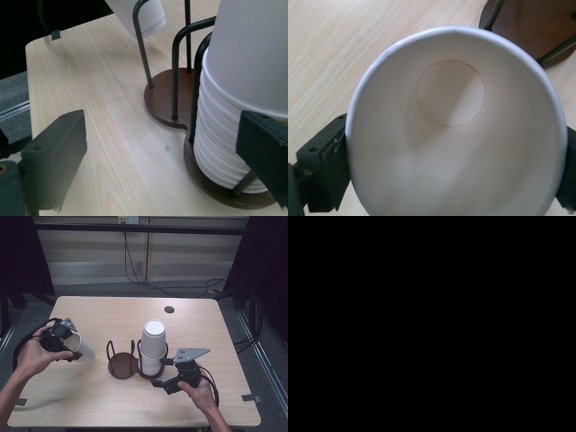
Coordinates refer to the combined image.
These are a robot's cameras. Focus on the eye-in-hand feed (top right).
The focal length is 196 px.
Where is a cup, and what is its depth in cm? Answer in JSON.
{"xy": [456, 135], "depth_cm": 13.3}
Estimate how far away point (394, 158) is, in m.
0.098
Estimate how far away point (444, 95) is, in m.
0.137
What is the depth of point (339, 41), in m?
0.249
